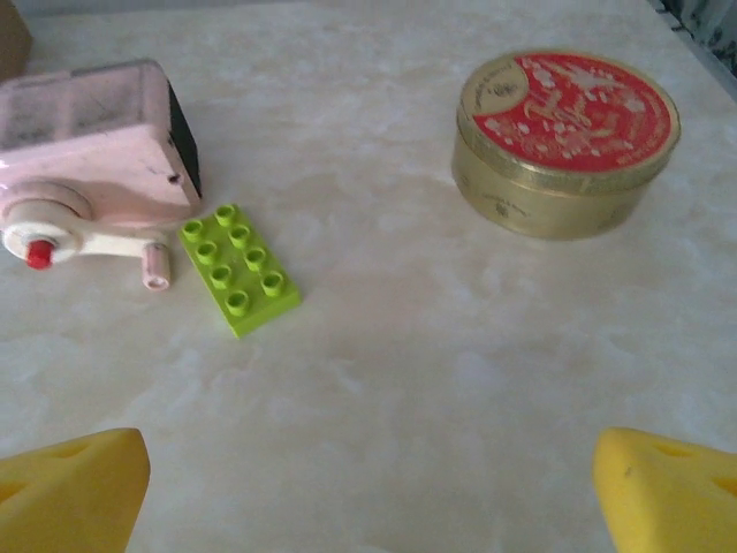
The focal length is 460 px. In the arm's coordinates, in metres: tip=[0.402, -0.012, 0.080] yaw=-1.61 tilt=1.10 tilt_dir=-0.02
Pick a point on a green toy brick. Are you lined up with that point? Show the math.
Green toy brick: pixel (240, 269)
Where the gripper would land if it went straight down: (380, 515)
Error right in the picture ≈ -0.059 m
Error up in the picture ≈ 0.095 m
Picture right, in the arm's axes = (cos(yaw), sin(yaw)) = (cos(-1.61), sin(-1.61)) = (-0.039, -0.999)
Picture up, in the arm's axes = (-sin(yaw), cos(yaw)) = (0.999, -0.039)
Move = error right × picture right + error up × picture up = -0.059 × (-0.039, -0.999) + 0.095 × (0.999, -0.039) = (0.097, 0.055) m
Goal = tip + move = (0.402, -0.012) + (0.097, 0.055) = (0.499, 0.043) m
Length of the move = √(0.097² + 0.055²) = 0.112 m
Lined up (within 0.02 m)? 0.112 ≥ 0.02, so no
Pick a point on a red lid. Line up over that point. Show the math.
Red lid: pixel (562, 141)
Where the gripper would land if it went straight down: (380, 515)
Error right in the picture ≈ 0.082 m
Error up in the picture ≈ 0.136 m
Picture right, in the arm's axes = (cos(yaw), sin(yaw)) = (cos(-1.61), sin(-1.61)) = (-0.039, -0.999)
Picture up, in the arm's axes = (-sin(yaw), cos(yaw)) = (0.999, -0.039)
Move = error right × picture right + error up × picture up = 0.082 × (-0.039, -0.999) + 0.136 × (0.999, -0.039) = (0.133, -0.087) m
Goal = tip + move = (0.402, -0.012) + (0.133, -0.087) = (0.535, -0.099) m
Length of the move = √(0.133² + (-0.087)²) = 0.159 m
Lined up before the move (within 0.02 m)? 0.159 ≥ 0.02, so no
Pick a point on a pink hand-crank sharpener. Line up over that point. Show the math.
Pink hand-crank sharpener: pixel (98, 150)
Where the gripper would land if it went straight down: (380, 515)
Error right in the picture ≈ -0.110 m
Error up in the picture ≈ 0.124 m
Picture right, in the arm's axes = (cos(yaw), sin(yaw)) = (cos(-1.61), sin(-1.61)) = (-0.039, -0.999)
Picture up, in the arm's axes = (-sin(yaw), cos(yaw)) = (0.999, -0.039)
Move = error right × picture right + error up × picture up = -0.110 × (-0.039, -0.999) + 0.124 × (0.999, -0.039) = (0.128, 0.105) m
Goal = tip + move = (0.402, -0.012) + (0.128, 0.105) = (0.530, 0.093) m
Length of the move = √(0.128² + 0.105²) = 0.166 m
Lined up before the move (within 0.02 m)? 0.166 ≥ 0.02, so no
